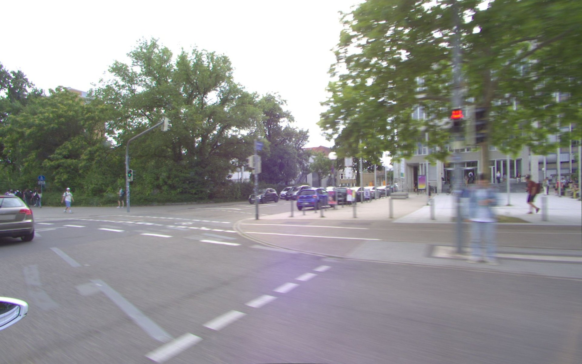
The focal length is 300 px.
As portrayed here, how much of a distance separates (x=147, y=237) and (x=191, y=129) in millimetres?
20320

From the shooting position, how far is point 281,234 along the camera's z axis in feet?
34.8

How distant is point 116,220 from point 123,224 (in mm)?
2564

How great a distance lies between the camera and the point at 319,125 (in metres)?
14.3

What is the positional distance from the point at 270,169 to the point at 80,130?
22616 mm

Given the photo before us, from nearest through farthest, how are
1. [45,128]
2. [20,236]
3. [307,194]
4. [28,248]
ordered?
[28,248] → [20,236] → [307,194] → [45,128]

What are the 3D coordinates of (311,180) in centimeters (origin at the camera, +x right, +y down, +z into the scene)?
(476, -171, 7066)

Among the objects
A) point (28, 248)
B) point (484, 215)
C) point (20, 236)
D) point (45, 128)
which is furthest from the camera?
point (45, 128)

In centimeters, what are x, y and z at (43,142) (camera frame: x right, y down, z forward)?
(-2777, -491, 3333)

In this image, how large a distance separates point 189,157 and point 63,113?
12892mm

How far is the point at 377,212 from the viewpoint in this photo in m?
18.6

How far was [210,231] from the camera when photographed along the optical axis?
11.5m

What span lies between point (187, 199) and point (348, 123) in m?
22.0

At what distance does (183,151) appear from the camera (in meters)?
32.4

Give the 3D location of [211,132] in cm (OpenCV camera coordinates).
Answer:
(-735, -490, 2741)

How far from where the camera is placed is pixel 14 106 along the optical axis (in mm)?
37253

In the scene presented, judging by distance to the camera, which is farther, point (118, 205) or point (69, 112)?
point (69, 112)

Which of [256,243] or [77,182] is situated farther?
[77,182]

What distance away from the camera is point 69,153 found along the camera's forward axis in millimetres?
30137

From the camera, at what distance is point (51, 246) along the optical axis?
8.32m

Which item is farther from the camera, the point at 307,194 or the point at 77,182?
the point at 77,182

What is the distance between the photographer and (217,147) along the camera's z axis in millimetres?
33958

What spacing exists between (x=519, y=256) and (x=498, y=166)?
51.0 metres
